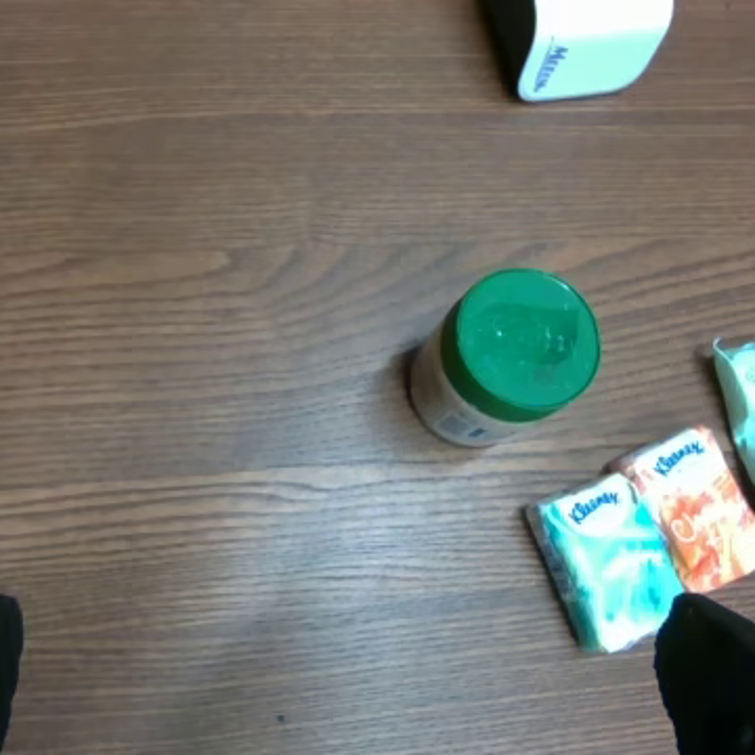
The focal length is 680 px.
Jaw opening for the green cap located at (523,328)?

That'd be about 2.7 inches.

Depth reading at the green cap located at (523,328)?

It's 11.5 inches away.

